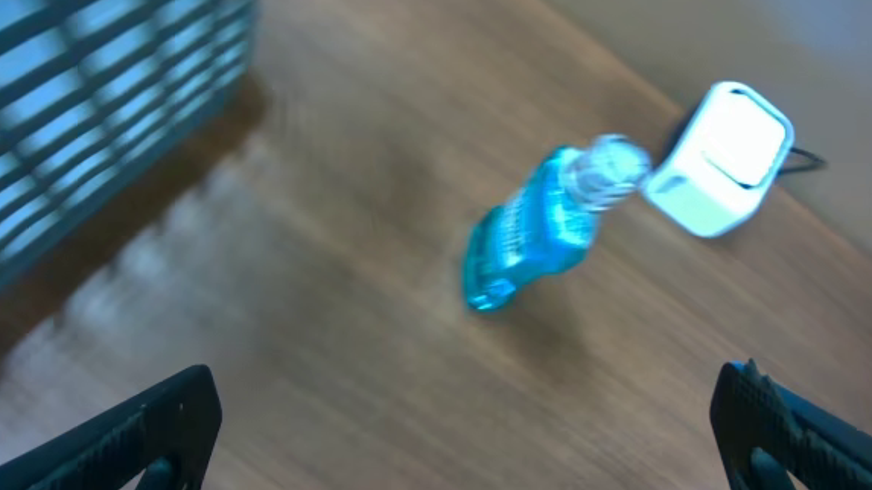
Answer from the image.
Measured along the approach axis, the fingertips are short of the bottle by 18.0 cm.
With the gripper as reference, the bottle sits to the right.
